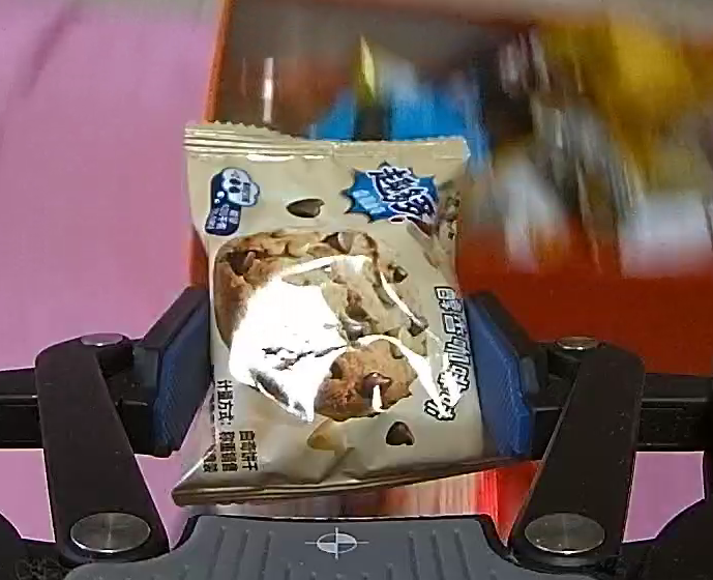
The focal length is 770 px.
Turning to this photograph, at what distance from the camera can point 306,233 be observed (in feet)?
0.481

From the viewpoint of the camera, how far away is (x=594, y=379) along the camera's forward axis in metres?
0.096

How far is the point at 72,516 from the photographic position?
0.224 ft

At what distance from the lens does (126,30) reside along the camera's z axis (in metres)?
0.471

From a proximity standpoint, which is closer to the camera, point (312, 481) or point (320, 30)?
point (312, 481)

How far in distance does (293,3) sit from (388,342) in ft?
0.881

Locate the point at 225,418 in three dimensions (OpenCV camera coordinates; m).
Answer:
(-0.023, 0.023, 0.133)

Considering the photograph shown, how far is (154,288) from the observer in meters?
0.353

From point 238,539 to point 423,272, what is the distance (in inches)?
3.33

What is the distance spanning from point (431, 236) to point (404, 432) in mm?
38

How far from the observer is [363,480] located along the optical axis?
0.131m

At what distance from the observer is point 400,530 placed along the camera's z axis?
69mm

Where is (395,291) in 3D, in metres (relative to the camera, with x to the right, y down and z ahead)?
(0.007, 0.000, 0.142)

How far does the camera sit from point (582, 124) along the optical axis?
0.336 meters

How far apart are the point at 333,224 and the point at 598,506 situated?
0.290 ft

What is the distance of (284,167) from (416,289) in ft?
0.123

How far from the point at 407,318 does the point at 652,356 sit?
21.7 cm

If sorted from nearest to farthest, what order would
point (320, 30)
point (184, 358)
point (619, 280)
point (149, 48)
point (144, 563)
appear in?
1. point (144, 563)
2. point (184, 358)
3. point (619, 280)
4. point (320, 30)
5. point (149, 48)

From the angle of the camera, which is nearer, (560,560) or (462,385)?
(560,560)

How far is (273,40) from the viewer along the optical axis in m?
0.351

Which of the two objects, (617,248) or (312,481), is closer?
(312,481)

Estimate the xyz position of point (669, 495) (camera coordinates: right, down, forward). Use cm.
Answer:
(13.9, 9.8, 32.4)

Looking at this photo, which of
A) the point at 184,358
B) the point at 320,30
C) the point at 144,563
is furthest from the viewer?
the point at 320,30
